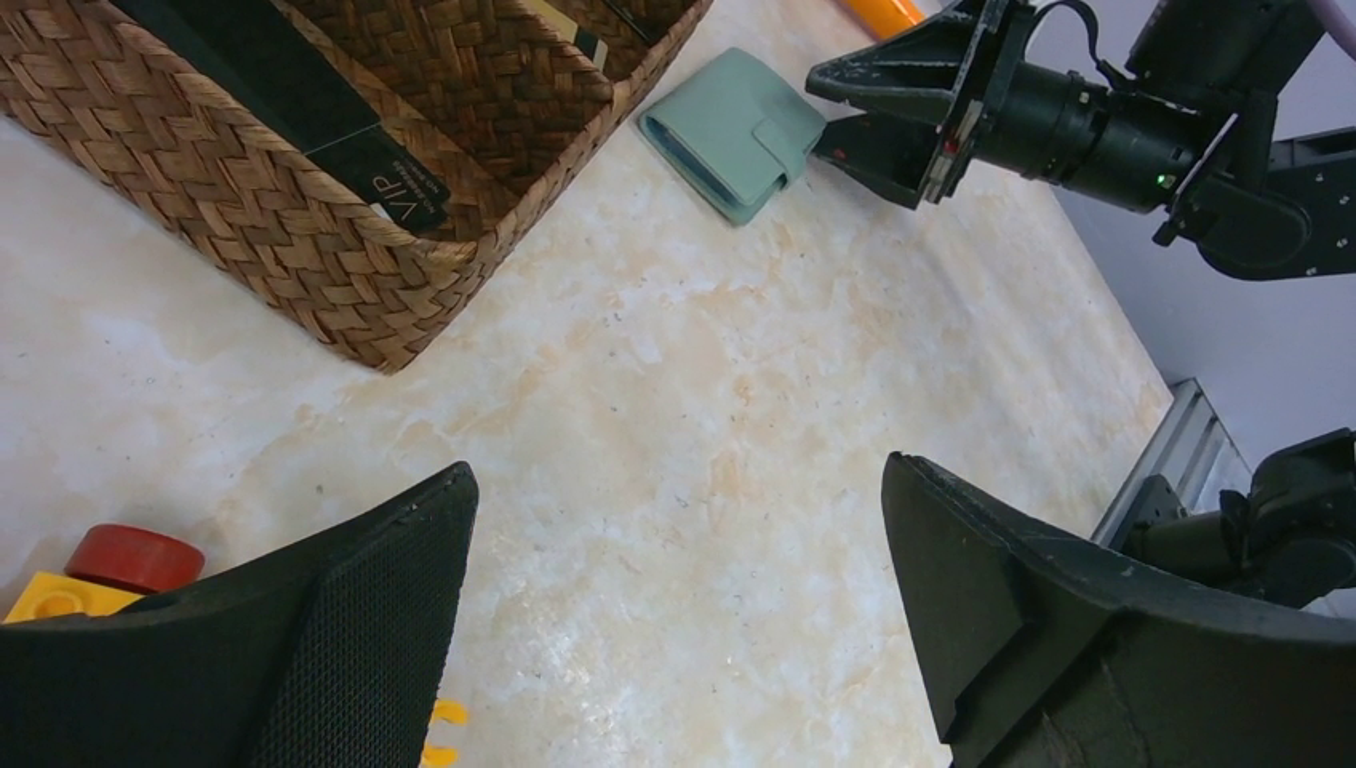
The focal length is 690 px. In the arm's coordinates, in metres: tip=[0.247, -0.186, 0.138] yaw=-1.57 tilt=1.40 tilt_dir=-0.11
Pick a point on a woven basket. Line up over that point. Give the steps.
Woven basket: at (368, 288)
Spot straight below the gripper: (497, 582)
Error right in the image ≈ -0.067 m
Error up in the image ≈ 0.067 m
Image right, in the arm's axes = (cos(yaw), sin(yaw)) = (cos(-1.57), sin(-1.57)) = (0.001, -1.000)
Image up, in the arm's axes = (-sin(yaw), cos(yaw)) = (1.000, 0.001)
Move = error right × image right + error up × image up = -0.067 × (0.001, -1.000) + 0.067 × (1.000, 0.001) = (0.067, 0.067) m
New position = tip + move = (0.247, -0.186) + (0.067, 0.067) = (0.314, -0.119) m
Distance to move = √(0.067² + 0.067²) = 0.095 m
Lined up before moving (within 0.02 m)? 0.095 ≥ 0.02, so no
